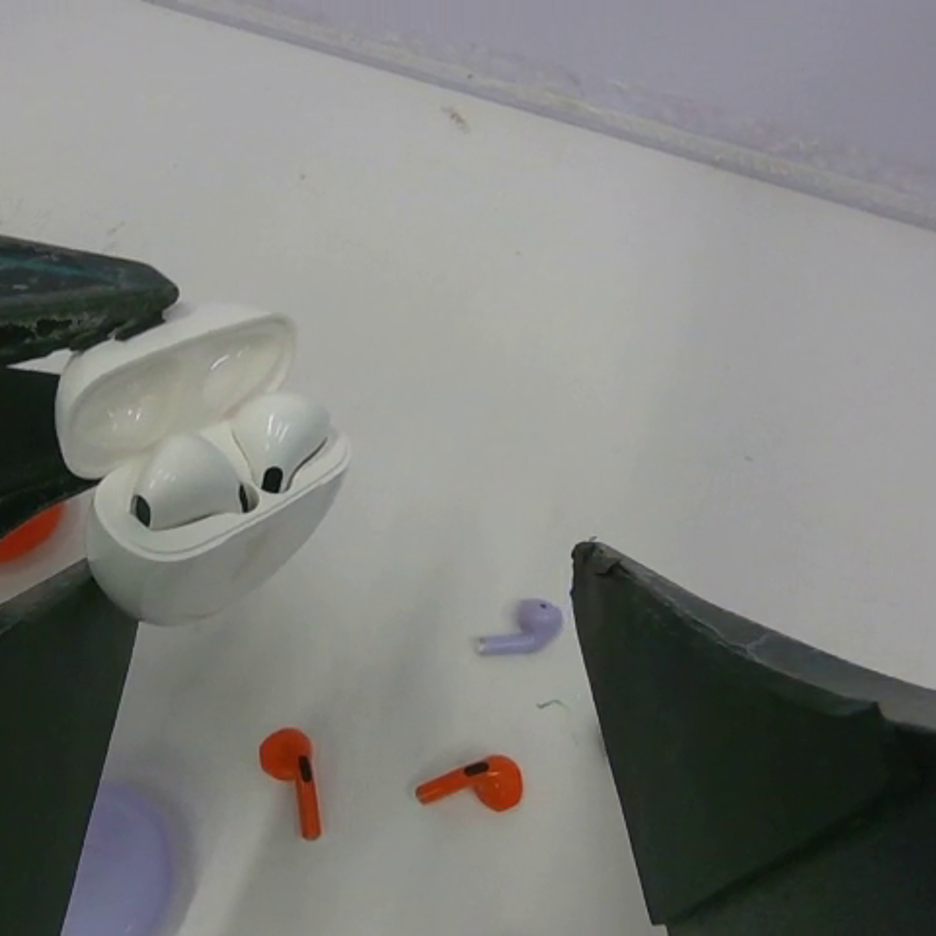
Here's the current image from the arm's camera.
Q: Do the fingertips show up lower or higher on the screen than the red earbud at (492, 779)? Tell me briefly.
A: The fingertips are higher in the picture.
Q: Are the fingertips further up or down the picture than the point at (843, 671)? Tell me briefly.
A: The fingertips are further up in the picture.
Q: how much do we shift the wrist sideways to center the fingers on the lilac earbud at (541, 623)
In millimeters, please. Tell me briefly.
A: 64 millimeters to the right, approximately.
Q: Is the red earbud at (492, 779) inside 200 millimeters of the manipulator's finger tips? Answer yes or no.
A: yes
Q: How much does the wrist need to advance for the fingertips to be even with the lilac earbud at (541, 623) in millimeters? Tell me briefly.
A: I'd say 45 millimeters.
